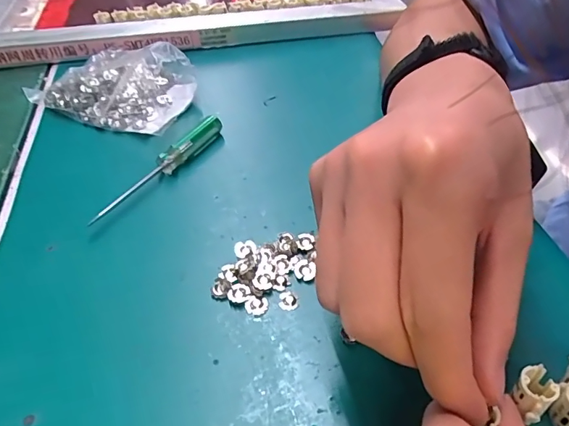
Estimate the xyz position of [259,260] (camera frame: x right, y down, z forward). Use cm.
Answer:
(-1.3, 2.5, 24.6)

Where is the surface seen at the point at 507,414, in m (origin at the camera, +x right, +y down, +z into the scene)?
(0.083, 0.075, 0.165)

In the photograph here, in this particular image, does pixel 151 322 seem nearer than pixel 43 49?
Yes

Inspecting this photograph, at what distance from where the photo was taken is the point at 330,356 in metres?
0.210

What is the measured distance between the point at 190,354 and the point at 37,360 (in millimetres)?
69

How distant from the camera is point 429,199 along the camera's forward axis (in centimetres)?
13.6

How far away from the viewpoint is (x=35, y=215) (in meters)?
0.289

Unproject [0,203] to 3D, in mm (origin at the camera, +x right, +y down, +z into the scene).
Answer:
(-174, -6, 293)

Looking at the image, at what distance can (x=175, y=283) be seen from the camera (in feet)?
0.802

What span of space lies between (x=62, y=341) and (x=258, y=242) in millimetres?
106

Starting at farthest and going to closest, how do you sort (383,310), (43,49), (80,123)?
1. (43,49)
2. (80,123)
3. (383,310)

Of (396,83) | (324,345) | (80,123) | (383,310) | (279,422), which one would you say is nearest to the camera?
(383,310)

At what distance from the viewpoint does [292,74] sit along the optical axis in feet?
1.433

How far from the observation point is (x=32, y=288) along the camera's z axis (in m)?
0.245

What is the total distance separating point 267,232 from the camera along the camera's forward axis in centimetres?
26.7

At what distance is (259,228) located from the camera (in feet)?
0.884

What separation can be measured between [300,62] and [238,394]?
0.328m

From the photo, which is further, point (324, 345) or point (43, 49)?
point (43, 49)

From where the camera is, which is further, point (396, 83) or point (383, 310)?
point (396, 83)

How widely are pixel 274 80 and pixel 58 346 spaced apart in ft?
0.990

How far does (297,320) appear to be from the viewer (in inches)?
8.83

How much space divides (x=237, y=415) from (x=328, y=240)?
87 millimetres
